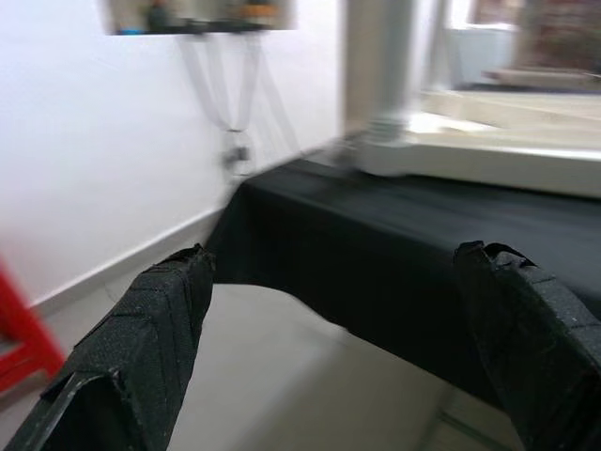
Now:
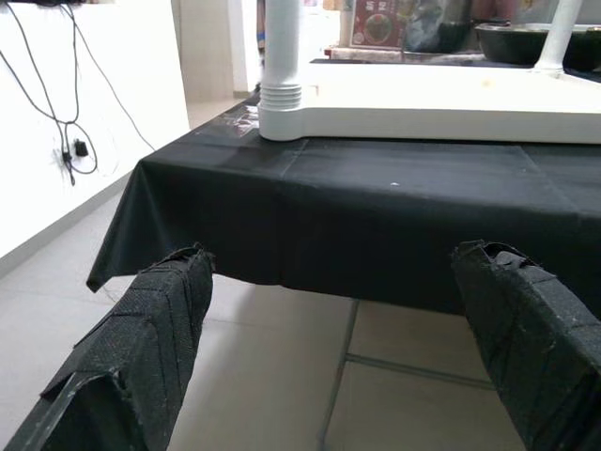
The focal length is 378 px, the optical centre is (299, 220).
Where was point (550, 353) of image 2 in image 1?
on the gripper
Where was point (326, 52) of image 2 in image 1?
[489, 74]
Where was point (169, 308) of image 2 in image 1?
on the gripper
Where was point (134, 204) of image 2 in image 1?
[230, 220]
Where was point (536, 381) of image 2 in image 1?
on the gripper
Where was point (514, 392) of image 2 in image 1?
on the gripper
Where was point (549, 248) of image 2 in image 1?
out of view
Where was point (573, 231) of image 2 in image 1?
out of view
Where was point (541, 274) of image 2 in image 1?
on the gripper
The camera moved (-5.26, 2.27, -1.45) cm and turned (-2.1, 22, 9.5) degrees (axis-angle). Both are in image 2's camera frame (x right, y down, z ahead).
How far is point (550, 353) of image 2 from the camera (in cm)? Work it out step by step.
In image 1: it moves with the camera, so can't triangulate
Depth by eye ~ 6.7 cm
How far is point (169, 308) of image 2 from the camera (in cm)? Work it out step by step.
In image 1: it moves with the camera, so can't triangulate
Depth by eye ~ 7.6 cm
